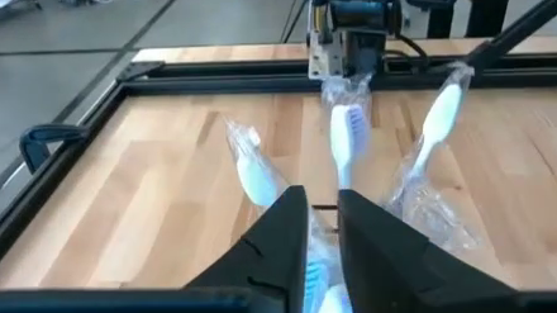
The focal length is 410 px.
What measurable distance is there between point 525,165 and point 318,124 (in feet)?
0.789

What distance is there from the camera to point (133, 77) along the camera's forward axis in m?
0.625

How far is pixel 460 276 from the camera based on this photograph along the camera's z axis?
0.204 ft

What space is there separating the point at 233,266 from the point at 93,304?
0.103 feet

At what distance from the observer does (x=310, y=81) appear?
0.579 meters

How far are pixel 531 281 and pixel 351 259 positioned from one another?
31.5 centimetres

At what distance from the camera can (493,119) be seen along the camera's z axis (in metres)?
0.515

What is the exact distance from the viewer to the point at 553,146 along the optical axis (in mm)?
467

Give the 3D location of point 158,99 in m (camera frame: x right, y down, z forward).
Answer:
(-0.178, -0.085, 0.609)

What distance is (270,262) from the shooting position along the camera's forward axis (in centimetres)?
6.7

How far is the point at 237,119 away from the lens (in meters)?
0.550

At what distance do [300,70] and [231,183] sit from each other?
239 mm

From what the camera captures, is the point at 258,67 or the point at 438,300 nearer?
the point at 438,300

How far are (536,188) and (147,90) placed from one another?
516 mm

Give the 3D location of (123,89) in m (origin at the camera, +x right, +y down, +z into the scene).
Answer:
(-0.232, -0.101, 0.612)

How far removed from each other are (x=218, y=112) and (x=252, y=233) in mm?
504

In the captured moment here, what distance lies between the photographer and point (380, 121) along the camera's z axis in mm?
513

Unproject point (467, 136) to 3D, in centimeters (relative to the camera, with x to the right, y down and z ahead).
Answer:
(23.0, -2.5, 49.2)

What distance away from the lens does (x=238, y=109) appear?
0.571 metres

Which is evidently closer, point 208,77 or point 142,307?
point 142,307

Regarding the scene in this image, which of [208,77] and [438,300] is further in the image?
[208,77]
